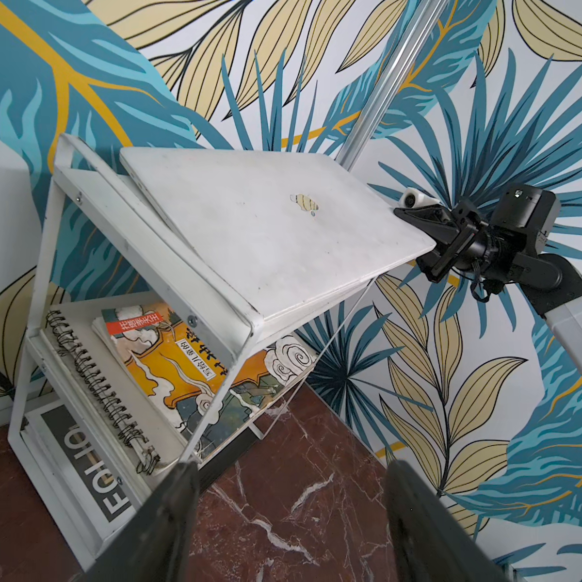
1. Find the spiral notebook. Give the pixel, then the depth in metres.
[106, 382], 0.296 m
